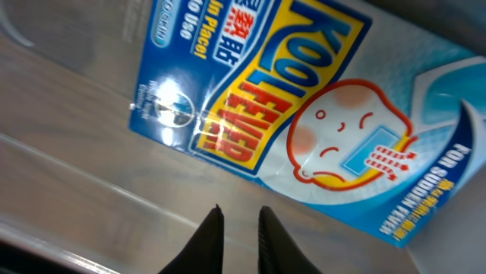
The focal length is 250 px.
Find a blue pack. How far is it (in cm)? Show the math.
Pixel: (304, 91)
Endpoints: (149, 23), (479, 167)
Size in pixels = √((479 - 149)² + (167 - 23)²) = 360 px
Physical size ≈ 15.5 cm
Depth = focal length × physical size / size in pixels = 250 × 15.5 / 360 = 10.8 cm
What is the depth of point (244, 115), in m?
0.11
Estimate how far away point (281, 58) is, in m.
0.10
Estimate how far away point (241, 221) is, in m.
0.20
